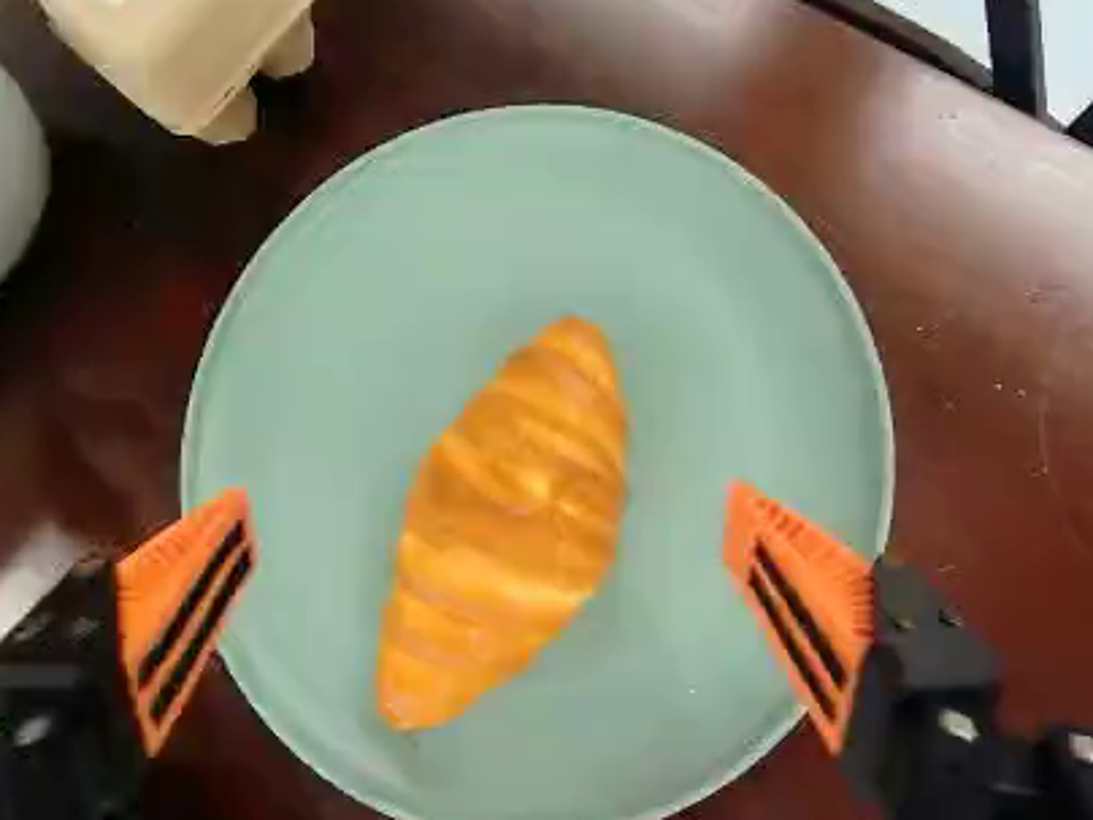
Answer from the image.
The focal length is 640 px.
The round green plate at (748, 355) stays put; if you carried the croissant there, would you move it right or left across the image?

right

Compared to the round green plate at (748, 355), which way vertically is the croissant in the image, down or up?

down

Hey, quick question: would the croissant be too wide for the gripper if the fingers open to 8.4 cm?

no

